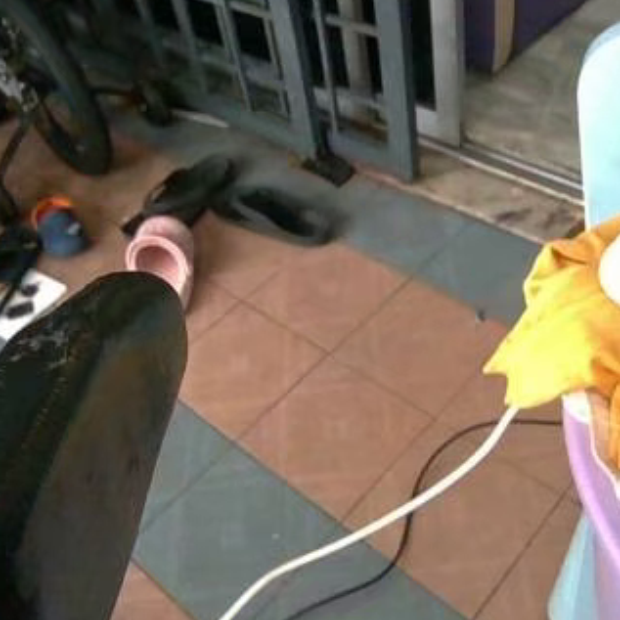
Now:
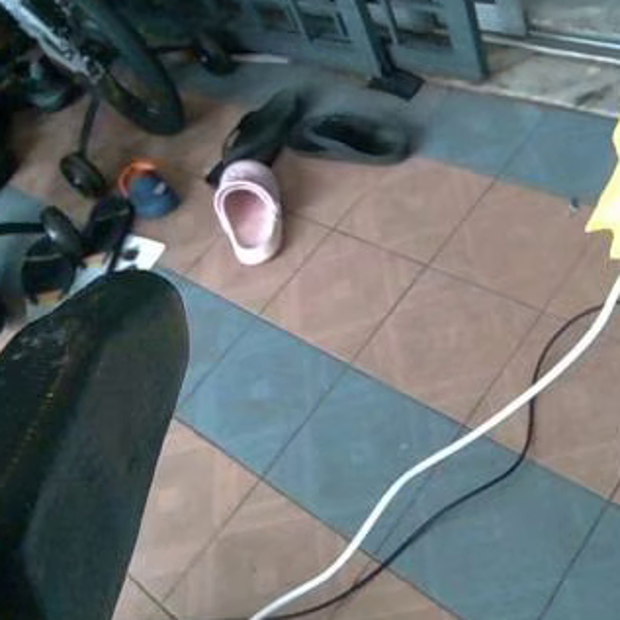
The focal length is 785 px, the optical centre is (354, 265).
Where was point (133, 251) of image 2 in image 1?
[33, 287]
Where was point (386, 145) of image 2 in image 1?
[309, 227]
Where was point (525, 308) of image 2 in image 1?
[418, 412]
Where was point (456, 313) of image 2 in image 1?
[350, 407]
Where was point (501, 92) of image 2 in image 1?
[428, 196]
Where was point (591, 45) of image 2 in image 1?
[518, 168]
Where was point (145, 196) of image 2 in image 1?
[56, 233]
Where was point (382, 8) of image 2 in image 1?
[327, 94]
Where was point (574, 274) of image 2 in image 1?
[471, 385]
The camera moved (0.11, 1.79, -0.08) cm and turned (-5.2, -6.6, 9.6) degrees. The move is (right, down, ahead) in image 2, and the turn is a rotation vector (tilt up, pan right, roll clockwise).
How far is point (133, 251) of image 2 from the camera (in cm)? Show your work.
In image 1: (33, 287)
Lens distortion: small
Corrected for the turn = (33, 287) rotated by (5.2, 6.6, -9.6) degrees = (136, 260)
Disparity in y = 260 − 251 = 9 px, too small to triangulate
Depth by eye ≈ 130.7 cm
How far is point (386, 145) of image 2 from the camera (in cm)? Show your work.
In image 1: (309, 227)
Lens distortion: small
Corrected for the turn = (309, 227) rotated by (5.2, 6.6, -9.6) degrees = (387, 156)
Disparity in y = 156 − 145 = 11 px
Pixels from centre = 156 − 265 = -109 px
Depth = (focal length × move down − pixels from centre × move ahead) ÷ disparity = (785 × 1.79 − (-109) × (-0.08)) ÷ 11 = (1405.15 − 8.72) ÷ 11 = 1396.43 ÷ 11 = 126.9 cm
